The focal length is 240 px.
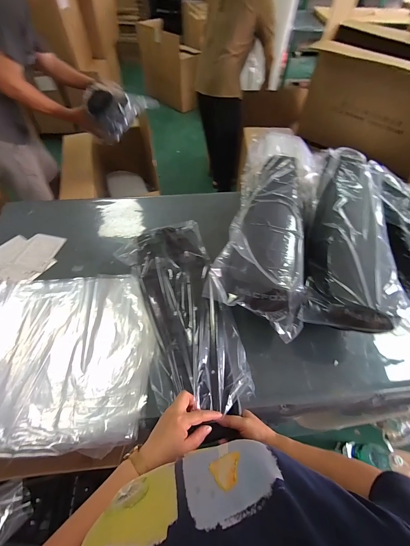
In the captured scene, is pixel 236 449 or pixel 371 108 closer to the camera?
pixel 236 449

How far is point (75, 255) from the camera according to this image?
2.645 feet

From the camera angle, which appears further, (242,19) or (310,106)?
(310,106)

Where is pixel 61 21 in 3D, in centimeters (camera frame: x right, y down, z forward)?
(-94.2, -164.8, 169.6)

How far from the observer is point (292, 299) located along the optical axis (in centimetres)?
52.1

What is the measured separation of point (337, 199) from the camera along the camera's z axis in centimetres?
68.4

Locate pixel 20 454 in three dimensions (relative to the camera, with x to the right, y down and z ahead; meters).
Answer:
(-0.401, 0.397, 0.518)

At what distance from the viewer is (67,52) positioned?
1.835m

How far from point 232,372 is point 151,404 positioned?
21.1 centimetres

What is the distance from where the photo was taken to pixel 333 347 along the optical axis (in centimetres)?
74.8

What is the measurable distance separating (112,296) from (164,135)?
7.786ft

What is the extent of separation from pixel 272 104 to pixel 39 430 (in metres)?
2.142

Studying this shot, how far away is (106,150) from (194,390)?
1594 mm

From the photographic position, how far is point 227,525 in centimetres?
20.9

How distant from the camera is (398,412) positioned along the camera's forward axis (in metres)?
0.829

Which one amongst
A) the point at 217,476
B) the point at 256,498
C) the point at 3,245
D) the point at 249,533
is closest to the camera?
the point at 249,533

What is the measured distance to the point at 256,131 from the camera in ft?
4.752

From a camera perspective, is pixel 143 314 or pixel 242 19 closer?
pixel 143 314

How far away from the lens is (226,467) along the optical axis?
0.834 ft

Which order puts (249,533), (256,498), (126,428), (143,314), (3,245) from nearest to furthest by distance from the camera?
1. (249,533)
2. (256,498)
3. (126,428)
4. (143,314)
5. (3,245)

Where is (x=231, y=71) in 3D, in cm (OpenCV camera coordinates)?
(15.2, -112.5, 142.6)

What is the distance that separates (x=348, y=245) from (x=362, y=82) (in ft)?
4.291

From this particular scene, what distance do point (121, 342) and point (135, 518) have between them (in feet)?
1.448
